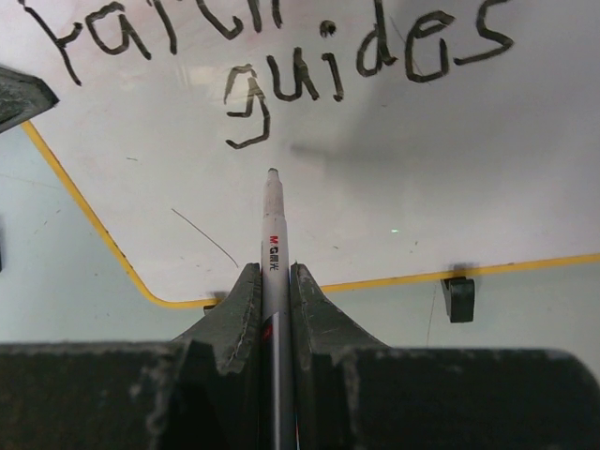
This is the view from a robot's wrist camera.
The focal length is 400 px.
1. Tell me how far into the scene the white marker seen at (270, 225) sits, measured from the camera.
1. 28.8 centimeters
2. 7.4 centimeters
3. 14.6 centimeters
3
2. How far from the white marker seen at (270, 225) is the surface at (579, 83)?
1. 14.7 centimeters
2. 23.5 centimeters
1
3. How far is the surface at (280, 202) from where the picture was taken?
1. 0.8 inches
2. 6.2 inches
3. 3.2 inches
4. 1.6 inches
2
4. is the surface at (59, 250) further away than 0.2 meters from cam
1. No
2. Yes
2
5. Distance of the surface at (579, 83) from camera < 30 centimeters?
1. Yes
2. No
1
